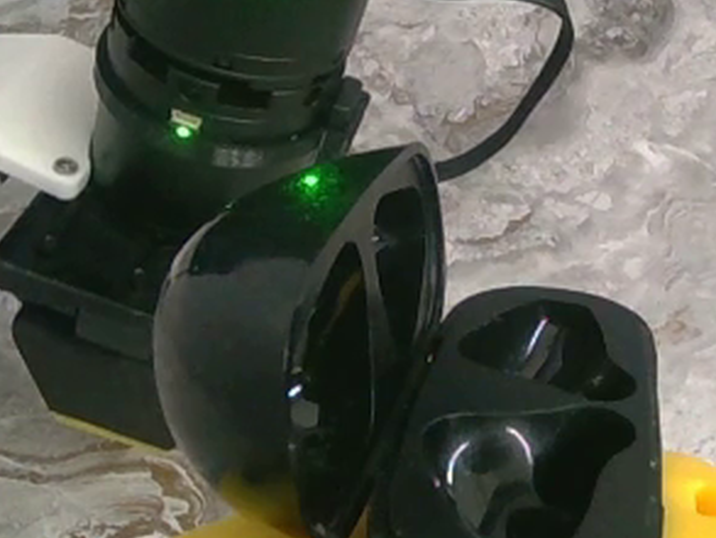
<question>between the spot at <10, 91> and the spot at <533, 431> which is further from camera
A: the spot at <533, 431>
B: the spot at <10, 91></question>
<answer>B</answer>
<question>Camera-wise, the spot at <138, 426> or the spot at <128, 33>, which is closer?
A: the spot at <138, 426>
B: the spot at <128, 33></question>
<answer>B</answer>
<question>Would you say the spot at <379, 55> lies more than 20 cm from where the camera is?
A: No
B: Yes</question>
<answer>B</answer>
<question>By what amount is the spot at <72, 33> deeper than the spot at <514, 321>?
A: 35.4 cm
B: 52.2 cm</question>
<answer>A</answer>
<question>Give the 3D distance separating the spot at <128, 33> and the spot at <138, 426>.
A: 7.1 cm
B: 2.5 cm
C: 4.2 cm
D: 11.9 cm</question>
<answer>D</answer>
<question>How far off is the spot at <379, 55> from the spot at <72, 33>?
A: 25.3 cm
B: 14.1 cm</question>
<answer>B</answer>
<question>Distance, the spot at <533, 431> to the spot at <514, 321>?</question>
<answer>1.9 cm.</answer>
